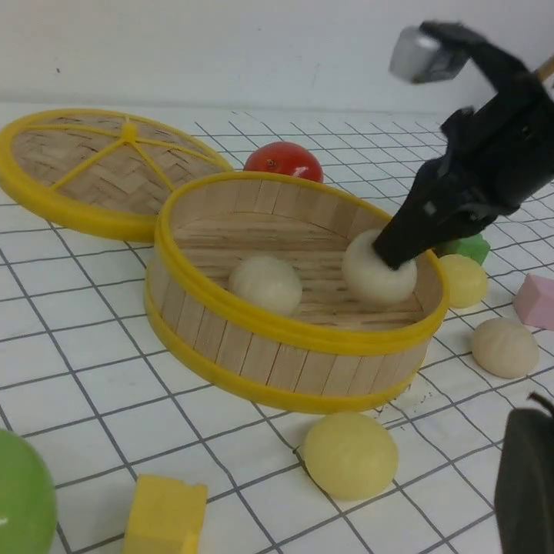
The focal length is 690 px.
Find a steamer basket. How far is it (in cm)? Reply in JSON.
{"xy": [326, 360], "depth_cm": 43.4}
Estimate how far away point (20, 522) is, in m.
0.276
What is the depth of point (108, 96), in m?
0.782
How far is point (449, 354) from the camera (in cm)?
57.4
